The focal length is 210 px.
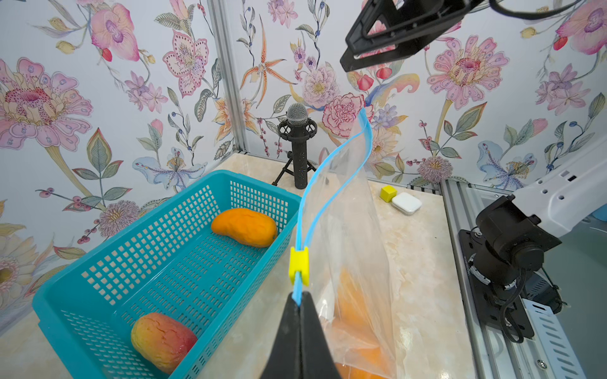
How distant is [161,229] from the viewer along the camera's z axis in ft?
1.376

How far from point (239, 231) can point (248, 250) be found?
0.051 m

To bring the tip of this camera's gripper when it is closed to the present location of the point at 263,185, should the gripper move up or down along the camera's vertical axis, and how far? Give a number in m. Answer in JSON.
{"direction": "up", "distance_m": 0.049}

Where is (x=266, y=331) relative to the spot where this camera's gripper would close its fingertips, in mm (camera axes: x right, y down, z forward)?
(-55, 171, 246)

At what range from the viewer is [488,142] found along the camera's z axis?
1.854 ft

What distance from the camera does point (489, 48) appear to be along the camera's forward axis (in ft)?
1.556

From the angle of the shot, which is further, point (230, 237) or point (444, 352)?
point (230, 237)

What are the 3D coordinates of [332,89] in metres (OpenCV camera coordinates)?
(0.097, -0.270, 0.646)

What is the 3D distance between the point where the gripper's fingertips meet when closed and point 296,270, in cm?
1.6

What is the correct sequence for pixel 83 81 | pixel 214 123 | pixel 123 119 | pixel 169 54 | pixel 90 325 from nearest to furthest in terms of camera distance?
pixel 90 325
pixel 83 81
pixel 123 119
pixel 169 54
pixel 214 123

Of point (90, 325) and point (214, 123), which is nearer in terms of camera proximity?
point (90, 325)

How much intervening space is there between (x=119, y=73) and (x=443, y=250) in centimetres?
78.2

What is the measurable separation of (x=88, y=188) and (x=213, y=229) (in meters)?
0.263

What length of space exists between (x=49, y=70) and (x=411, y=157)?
83.4cm

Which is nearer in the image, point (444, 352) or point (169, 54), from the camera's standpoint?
point (444, 352)

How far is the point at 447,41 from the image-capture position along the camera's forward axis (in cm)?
49.5

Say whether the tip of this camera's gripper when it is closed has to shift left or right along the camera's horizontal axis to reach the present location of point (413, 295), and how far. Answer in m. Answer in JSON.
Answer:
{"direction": "right", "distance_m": 0.202}

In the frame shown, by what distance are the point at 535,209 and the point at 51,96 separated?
79.5cm

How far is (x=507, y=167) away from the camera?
578 millimetres

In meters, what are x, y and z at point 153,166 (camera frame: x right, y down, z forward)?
(-0.390, -0.044, 0.564)

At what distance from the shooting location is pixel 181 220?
45.2 cm

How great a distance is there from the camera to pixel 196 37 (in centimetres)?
61.4

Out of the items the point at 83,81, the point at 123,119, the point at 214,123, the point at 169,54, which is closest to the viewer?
the point at 83,81

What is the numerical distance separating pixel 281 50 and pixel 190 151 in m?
0.406

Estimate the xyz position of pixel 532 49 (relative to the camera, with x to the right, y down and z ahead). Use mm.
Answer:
(494, -269, 452)

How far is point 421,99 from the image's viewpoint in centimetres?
57.2

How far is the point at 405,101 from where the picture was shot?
1.931ft
